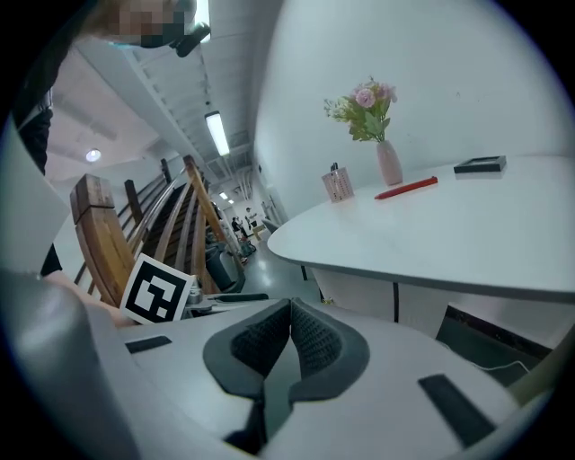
[request] Which one is closer up, pixel (275, 269) or pixel (225, 207)?
[reply] pixel (275, 269)
[request] Pixel (208, 258) and pixel (267, 176): how much farther off is the second one in m? Number only.
[reply] 1.16
[request] what depth is pixel (209, 289) at
Answer in m. Number only.
[reply] 1.25
[request] Where along the depth axis is pixel (258, 161), counting from the camera in m? Number only.
[reply] 2.83
[request] What's the camera depth reading for pixel (273, 270) in m? Number only.
[reply] 2.05
[request] Judging from the image, how far is pixel (225, 207) from pixel (208, 258) in m? Number only.
[reply] 2.92
